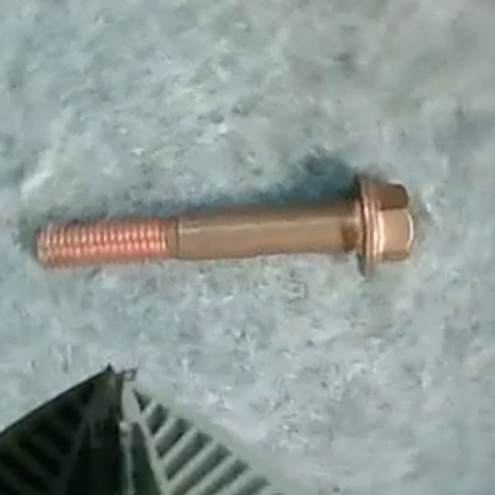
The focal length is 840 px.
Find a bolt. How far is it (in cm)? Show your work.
Position in the image: (226, 229)
Edges: (49, 224), (414, 224)
Size in pixels = 414 - 49 = 365 px
Actual size: about 7.5 cm
Distance from the camera = focal length * actual size / size in pixels = 840 * 7.5 / 365 = 17.3 cm
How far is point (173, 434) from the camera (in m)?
0.113
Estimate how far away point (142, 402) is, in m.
0.122
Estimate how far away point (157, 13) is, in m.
0.165
